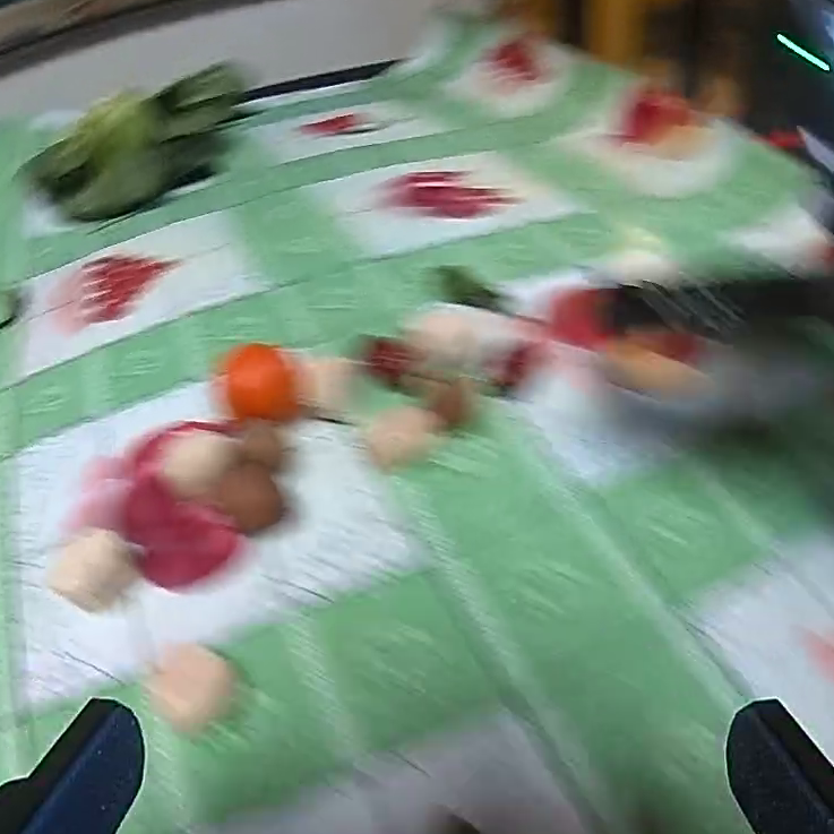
If one person said the beige cut chunk near (94, 572) is left of the orange near (258, 383) and another said the orange near (258, 383) is left of the beige cut chunk near (94, 572), which claim would be right, the first claim or the second claim?
1. the first claim 2. the second claim
Answer: 1.
From the camera's view, which side of the beige cut chunk near (94, 572) should I push, right or left, to slide it toward the orange near (258, 383)?
1. right 2. left
Answer: 2.
